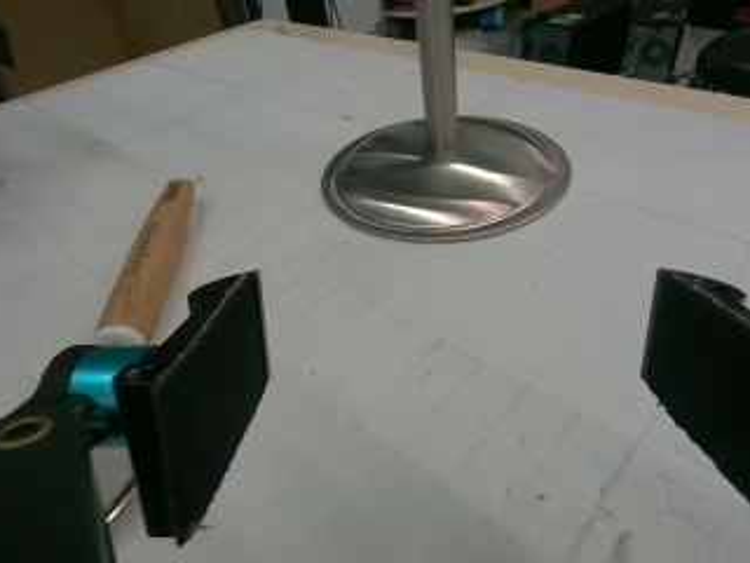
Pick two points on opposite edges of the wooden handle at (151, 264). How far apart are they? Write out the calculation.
Actual size ~ 2.1 cm
Edge pixels: (128, 255), (171, 273)
Size in the image = sqrt((171 - 128)**2 + (273 - 255)**2) = 47 px
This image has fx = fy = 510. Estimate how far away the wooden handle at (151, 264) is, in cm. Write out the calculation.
Depth = focal length * actual size / size in the image = 510 * 2.1 / 47 = 22.8 cm
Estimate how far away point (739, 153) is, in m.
0.29
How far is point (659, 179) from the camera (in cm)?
27.8
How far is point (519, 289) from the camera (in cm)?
22.2
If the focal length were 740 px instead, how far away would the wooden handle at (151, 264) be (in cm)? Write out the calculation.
Depth = focal length * actual size / size in the image = 740 * 2.1 / 47 = 33.1 cm
